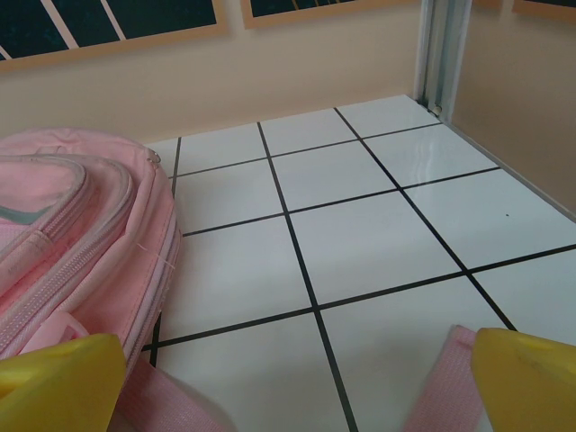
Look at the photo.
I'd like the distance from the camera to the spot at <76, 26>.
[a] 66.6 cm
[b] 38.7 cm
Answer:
b
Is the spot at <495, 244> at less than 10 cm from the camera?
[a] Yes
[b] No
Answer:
b
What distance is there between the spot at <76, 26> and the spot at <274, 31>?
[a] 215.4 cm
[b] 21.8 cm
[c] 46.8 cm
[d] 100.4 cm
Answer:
b
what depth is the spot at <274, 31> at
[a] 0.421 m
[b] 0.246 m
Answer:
a
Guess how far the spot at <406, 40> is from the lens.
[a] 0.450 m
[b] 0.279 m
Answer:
a
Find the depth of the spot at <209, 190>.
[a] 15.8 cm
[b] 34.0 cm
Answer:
b
